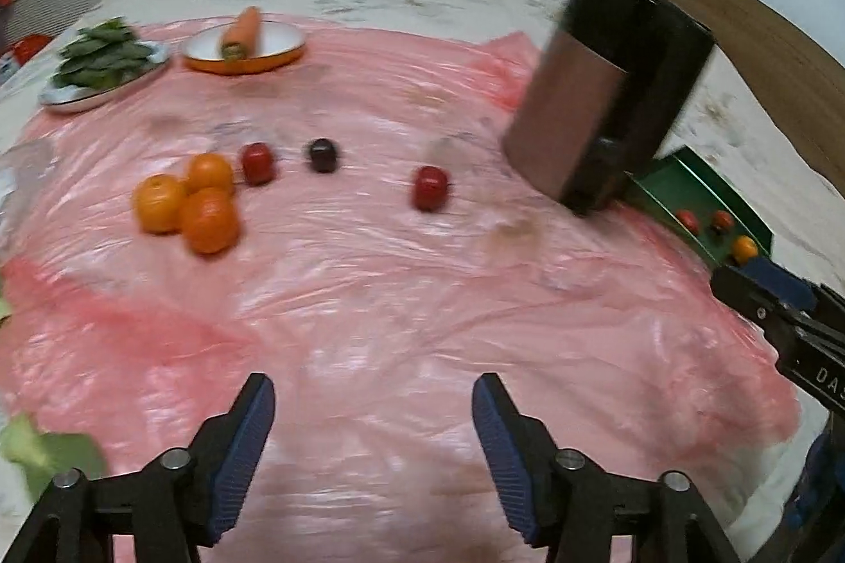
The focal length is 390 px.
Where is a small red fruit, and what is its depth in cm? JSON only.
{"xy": [257, 164], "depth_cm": 28.7}
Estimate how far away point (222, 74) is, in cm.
40.7
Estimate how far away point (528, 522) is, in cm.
6.2
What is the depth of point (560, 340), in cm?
22.6
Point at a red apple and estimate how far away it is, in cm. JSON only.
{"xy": [431, 188], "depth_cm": 28.4}
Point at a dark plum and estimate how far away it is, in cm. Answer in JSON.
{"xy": [322, 156], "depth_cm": 30.4}
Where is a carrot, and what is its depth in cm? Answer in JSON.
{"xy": [243, 45], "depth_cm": 39.1}
